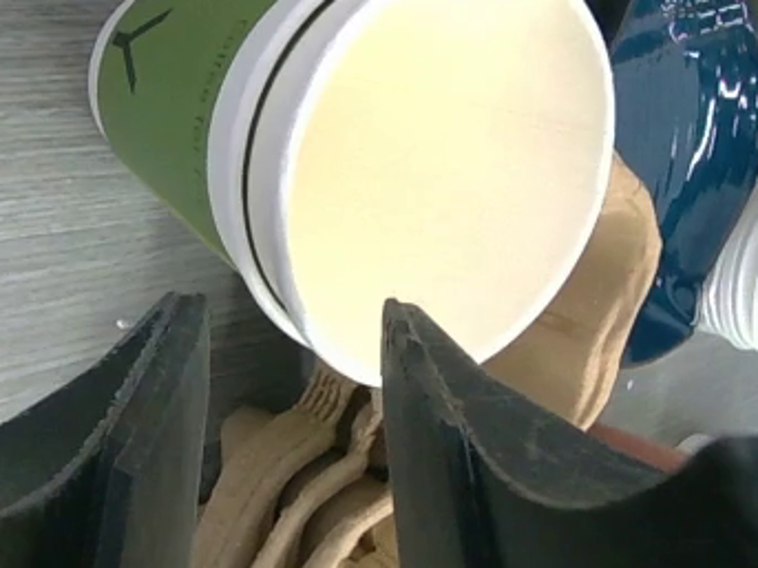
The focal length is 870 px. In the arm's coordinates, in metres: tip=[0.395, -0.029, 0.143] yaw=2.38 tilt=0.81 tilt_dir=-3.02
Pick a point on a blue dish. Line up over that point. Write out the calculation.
Blue dish: at (686, 45)
Spot straight below the gripper: (275, 300)
Error right in the image ≈ 0.267 m
Error up in the image ≈ 0.021 m
Image right, in the arm's axes = (cos(yaw), sin(yaw)) = (cos(2.38), sin(2.38)) = (-0.724, 0.690)
Image up, in the arm's axes = (-sin(yaw), cos(yaw)) = (-0.690, -0.724)
Move = error right * image right + error up * image up = 0.267 * (-0.724, 0.690) + 0.021 * (-0.690, -0.724) = (-0.208, 0.169) m
Goal = tip + move = (0.395, -0.029) + (-0.208, 0.169) = (0.187, 0.140) m
Length of the move = sqrt((-0.208)^2 + 0.169^2) = 0.268 m
Lined up before moving (within 0.02 m)? 0.268 >= 0.02, so no
